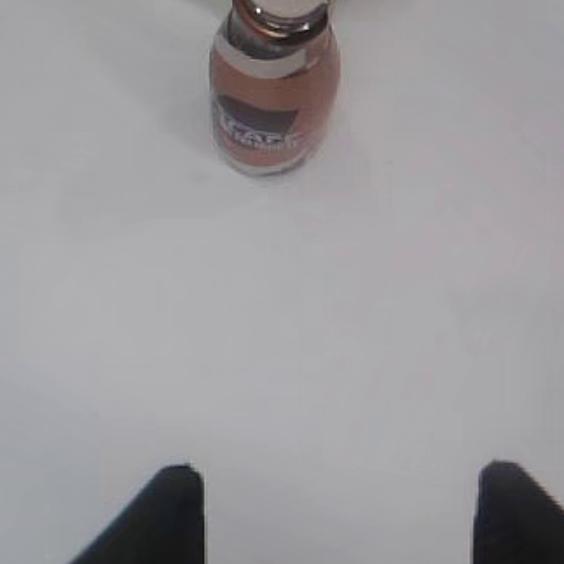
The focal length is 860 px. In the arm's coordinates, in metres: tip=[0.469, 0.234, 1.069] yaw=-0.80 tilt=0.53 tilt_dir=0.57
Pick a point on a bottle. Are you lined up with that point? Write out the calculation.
Bottle: pixel (275, 53)
Going straight down, the gripper lands at: (258, 460)
Error right in the image ≈ -0.002 m
Error up in the image ≈ 0.153 m
Image right, in the arm's axes = (cos(yaw), sin(yaw)) = (cos(-0.80), sin(-0.80)) = (0.697, -0.717)
Image up, in the arm's axes = (-sin(yaw), cos(yaw)) = (0.717, 0.697)
Move = error right × image right + error up × image up = -0.002 × (0.697, -0.717) + 0.153 × (0.717, 0.697) = (0.108, 0.108) m
Target = tip + move = (0.469, 0.234) + (0.108, 0.108) = (0.577, 0.342) m
Distance to move = √(0.108² + 0.108²) = 0.153 m
Lined up (within 0.02 m)? 0.153 ≥ 0.02, so no
